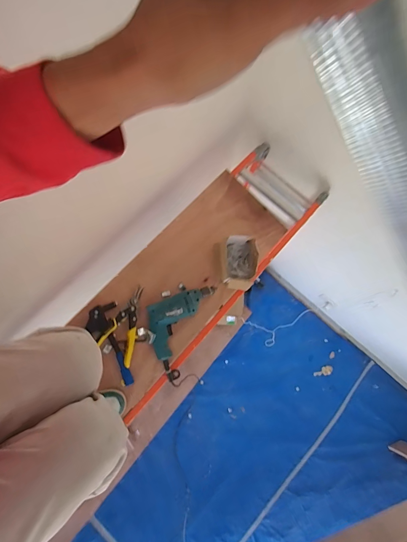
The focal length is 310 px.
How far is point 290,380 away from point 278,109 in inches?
67.57

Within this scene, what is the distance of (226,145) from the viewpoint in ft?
3.72

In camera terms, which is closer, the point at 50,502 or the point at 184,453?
the point at 50,502

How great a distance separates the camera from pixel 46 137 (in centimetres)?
20.6

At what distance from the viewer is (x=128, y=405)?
0.88m

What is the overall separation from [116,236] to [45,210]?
25.8cm

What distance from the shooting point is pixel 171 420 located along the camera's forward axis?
2.05m

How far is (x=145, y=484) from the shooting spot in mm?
1993

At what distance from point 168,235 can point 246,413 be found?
1.54m

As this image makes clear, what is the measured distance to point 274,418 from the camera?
2.02 metres

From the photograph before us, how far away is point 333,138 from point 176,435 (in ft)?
6.29

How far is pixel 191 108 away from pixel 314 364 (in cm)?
182.2

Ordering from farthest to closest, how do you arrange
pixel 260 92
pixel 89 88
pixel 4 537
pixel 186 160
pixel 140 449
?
pixel 140 449, pixel 186 160, pixel 260 92, pixel 4 537, pixel 89 88

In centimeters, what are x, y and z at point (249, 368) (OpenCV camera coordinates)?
(31.5, 66.6, 208.8)

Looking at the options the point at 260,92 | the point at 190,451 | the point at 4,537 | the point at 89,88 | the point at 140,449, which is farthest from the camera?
the point at 190,451

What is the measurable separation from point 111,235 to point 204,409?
4.834ft

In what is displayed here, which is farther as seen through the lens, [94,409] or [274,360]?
[274,360]

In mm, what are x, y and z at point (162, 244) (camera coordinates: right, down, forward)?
(-130, -84, 975)

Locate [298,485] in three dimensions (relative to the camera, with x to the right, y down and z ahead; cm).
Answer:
(61.7, 139.7, 198.5)

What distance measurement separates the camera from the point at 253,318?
2186 mm

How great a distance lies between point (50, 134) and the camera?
20.5 cm

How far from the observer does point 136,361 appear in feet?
2.97

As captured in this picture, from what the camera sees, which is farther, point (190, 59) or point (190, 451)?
point (190, 451)
